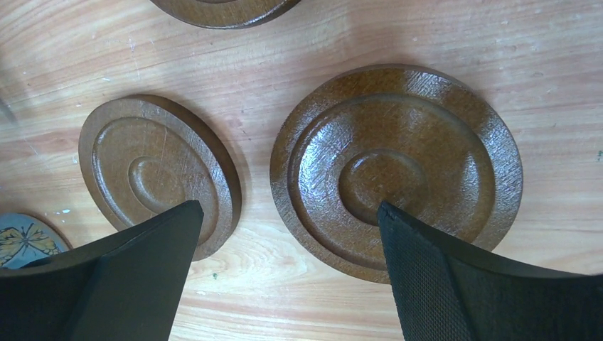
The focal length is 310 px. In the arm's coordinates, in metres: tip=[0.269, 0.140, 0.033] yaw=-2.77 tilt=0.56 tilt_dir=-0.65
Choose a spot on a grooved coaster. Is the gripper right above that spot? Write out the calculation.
Grooved coaster: pixel (206, 13)
Where the gripper would land: (292, 201)
Error right in the image ≈ -0.038 m
Error up in the image ≈ 0.087 m
Image right, in the arm's axes = (cos(yaw), sin(yaw)) = (cos(-2.77), sin(-2.77)) = (-0.932, -0.363)
Image up, in the arm's axes = (-sin(yaw), cos(yaw)) = (0.363, -0.932)
Move = error right × image right + error up × image up = -0.038 × (-0.932, -0.363) + 0.087 × (0.363, -0.932) = (0.067, -0.067) m
Target = tip + move = (0.269, 0.140) + (0.067, -0.067) = (0.336, 0.073) m
Distance to move = √(0.067² + (-0.067)²) = 0.095 m
Lined up (within 0.02 m)? 0.095 ≥ 0.02, so no
